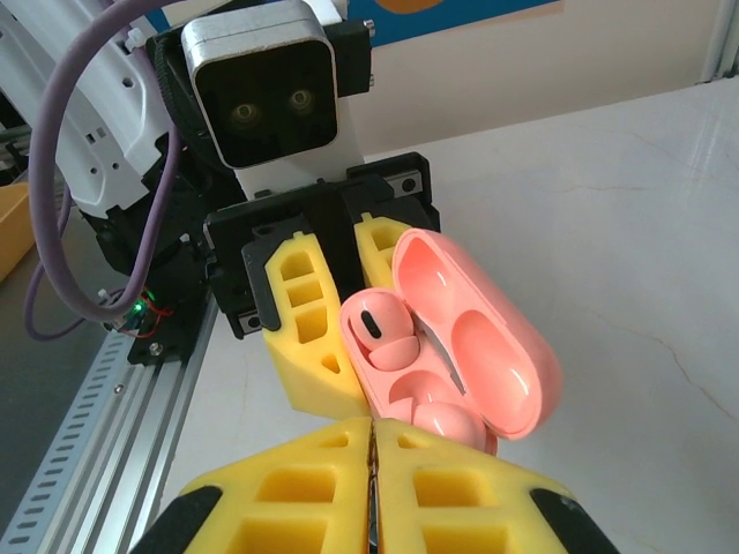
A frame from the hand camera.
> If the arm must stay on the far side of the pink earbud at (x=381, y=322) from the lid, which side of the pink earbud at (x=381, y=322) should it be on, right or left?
left
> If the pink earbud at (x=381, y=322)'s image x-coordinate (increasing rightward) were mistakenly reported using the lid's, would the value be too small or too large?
too large
